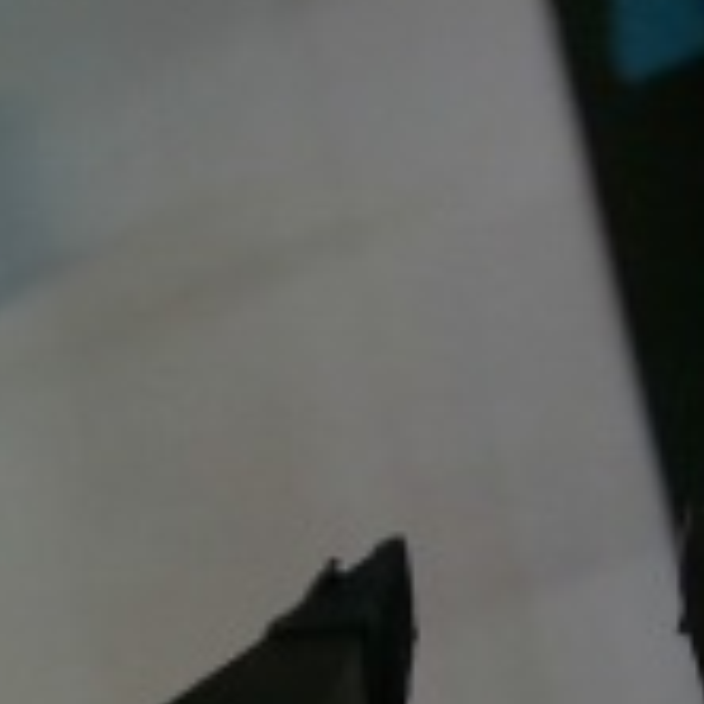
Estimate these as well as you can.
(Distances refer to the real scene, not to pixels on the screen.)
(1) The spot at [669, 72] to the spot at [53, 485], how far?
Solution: 17 centimetres
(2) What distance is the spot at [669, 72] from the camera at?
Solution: 24 centimetres
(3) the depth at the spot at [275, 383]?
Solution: 26 centimetres
